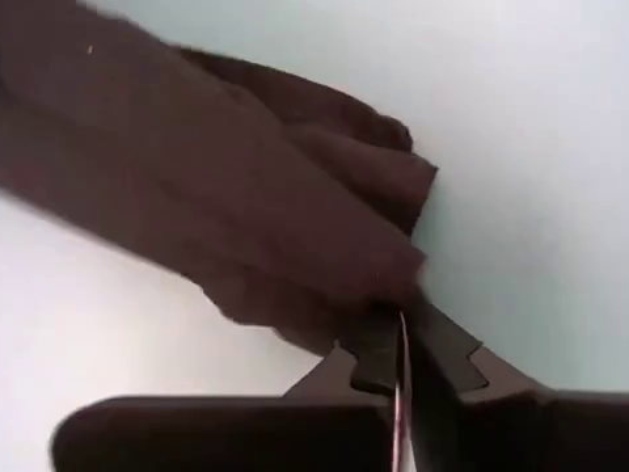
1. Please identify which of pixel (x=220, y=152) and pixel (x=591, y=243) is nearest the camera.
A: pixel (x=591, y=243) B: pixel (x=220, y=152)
A: pixel (x=591, y=243)
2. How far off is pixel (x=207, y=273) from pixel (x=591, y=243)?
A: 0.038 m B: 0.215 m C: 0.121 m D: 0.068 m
C: 0.121 m
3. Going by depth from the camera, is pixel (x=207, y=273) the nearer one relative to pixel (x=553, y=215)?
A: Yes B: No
B: No
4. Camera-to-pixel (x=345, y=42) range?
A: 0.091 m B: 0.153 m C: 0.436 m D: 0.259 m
B: 0.153 m
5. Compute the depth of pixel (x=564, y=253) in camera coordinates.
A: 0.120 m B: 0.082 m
A: 0.120 m
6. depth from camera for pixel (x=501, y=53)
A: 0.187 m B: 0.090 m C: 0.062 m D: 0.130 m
D: 0.130 m
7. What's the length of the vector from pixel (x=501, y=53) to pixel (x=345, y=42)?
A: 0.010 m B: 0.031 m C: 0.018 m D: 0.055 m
D: 0.055 m
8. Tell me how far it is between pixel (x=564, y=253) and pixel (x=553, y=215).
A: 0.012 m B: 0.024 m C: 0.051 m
A: 0.012 m
